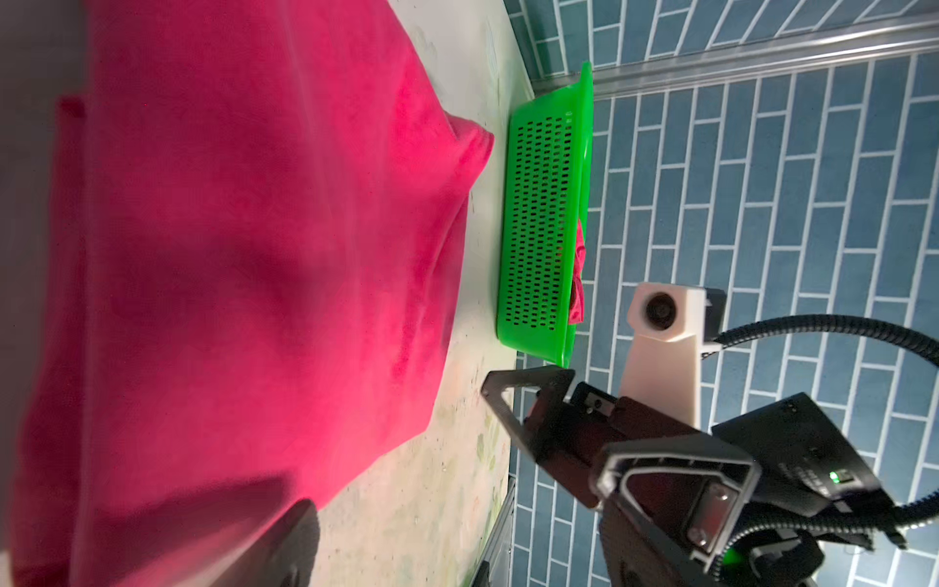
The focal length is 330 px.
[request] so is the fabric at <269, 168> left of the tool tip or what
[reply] Yes
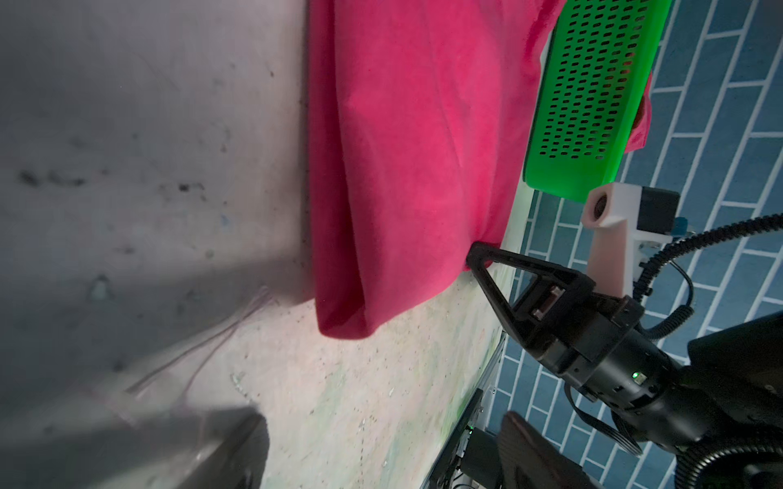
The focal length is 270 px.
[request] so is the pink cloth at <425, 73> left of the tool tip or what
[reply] No
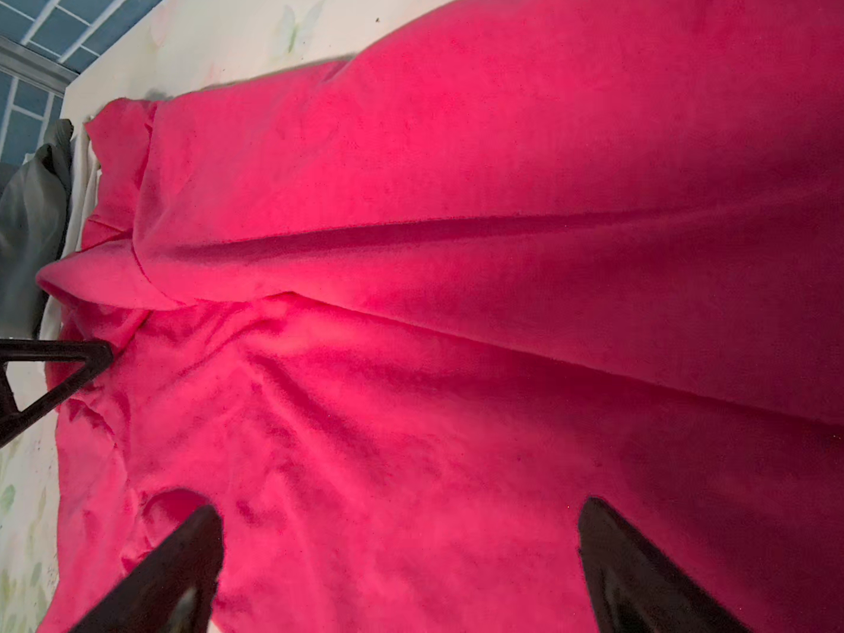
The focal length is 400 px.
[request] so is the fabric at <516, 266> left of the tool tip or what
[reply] No
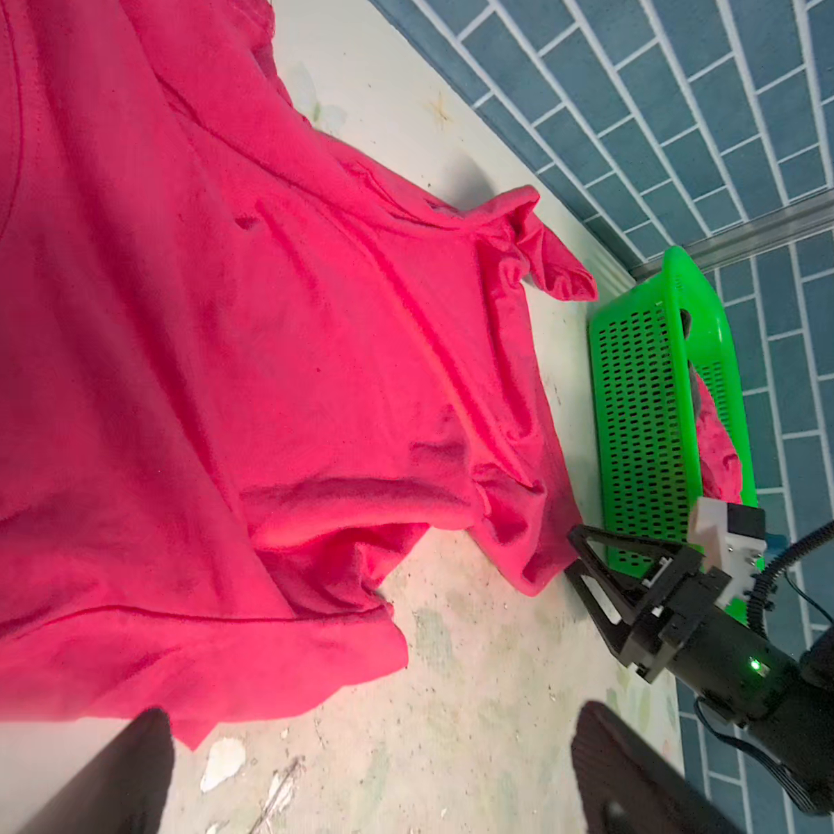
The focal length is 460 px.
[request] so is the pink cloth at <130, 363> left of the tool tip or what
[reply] Yes
